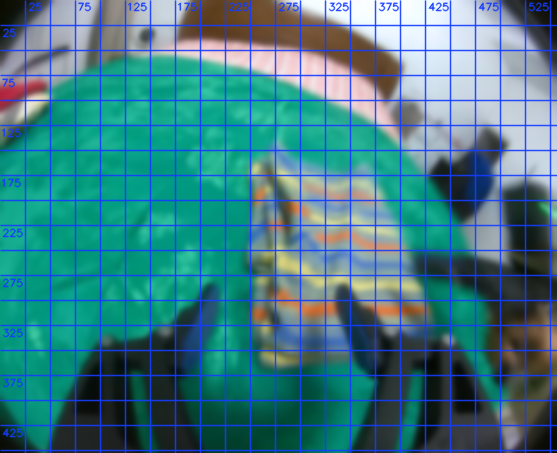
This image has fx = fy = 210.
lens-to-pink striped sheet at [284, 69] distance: 104 centimeters.
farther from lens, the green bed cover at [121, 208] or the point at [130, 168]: The point at [130, 168].
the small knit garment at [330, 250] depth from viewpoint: 19 centimeters.
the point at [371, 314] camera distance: 8 centimeters.
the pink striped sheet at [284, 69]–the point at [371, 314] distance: 140 centimeters.
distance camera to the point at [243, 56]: 106 centimeters.
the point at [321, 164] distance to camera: 35 centimeters.
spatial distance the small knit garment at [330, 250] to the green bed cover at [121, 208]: 20 centimeters.
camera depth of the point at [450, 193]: 148 centimeters.
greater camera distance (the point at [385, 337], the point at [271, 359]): The point at [271, 359].
